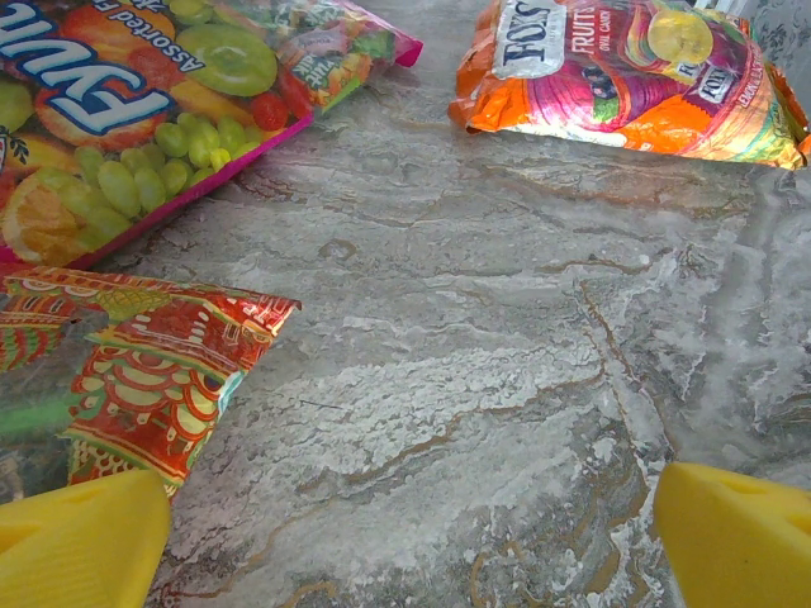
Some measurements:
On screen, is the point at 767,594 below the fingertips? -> yes
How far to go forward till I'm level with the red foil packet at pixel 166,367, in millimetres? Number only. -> 33
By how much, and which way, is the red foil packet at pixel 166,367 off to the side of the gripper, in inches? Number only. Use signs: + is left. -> 2.3
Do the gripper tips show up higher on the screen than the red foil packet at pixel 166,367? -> no
